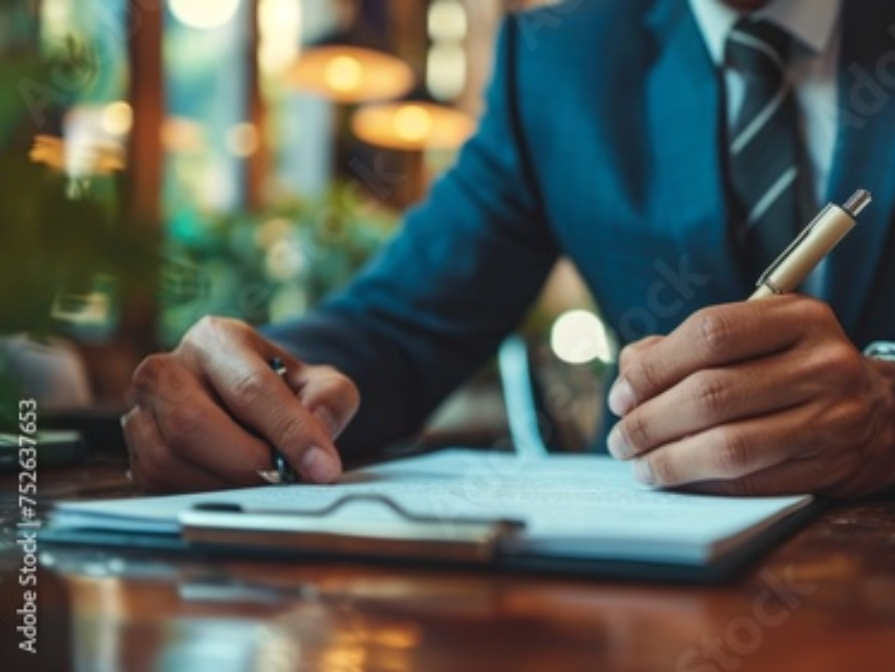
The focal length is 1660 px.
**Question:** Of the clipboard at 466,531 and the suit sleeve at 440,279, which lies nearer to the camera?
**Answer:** The clipboard.

